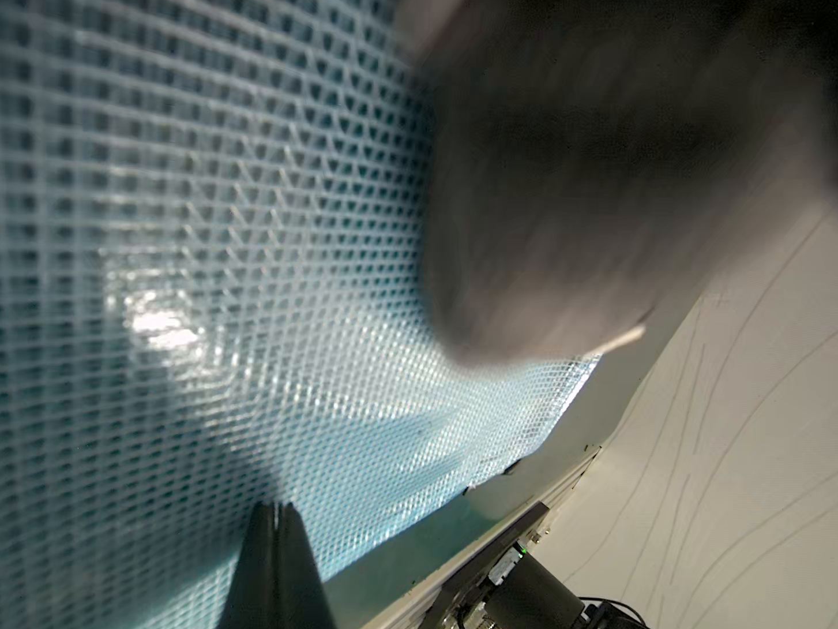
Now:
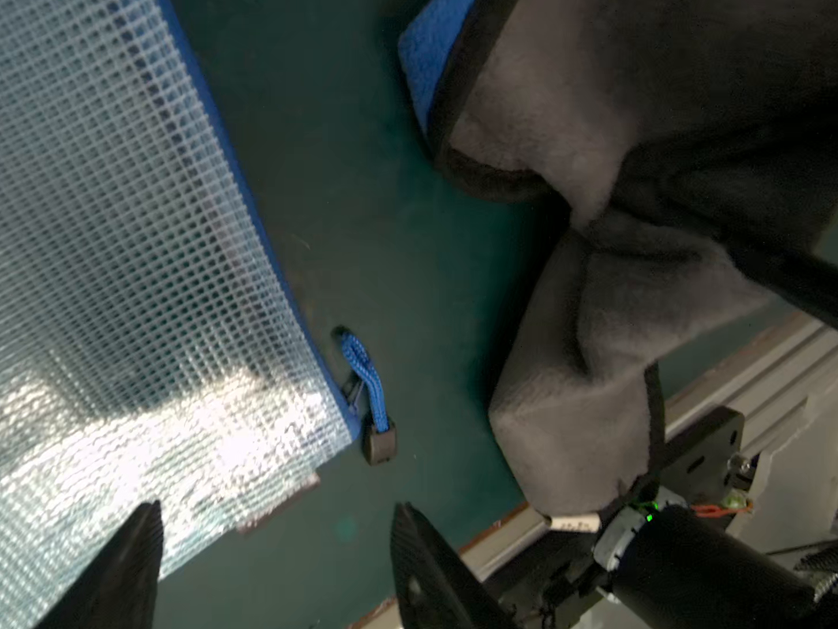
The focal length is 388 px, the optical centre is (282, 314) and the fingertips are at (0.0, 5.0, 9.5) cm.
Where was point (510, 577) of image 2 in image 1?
[454, 583]
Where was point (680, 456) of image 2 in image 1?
[526, 527]
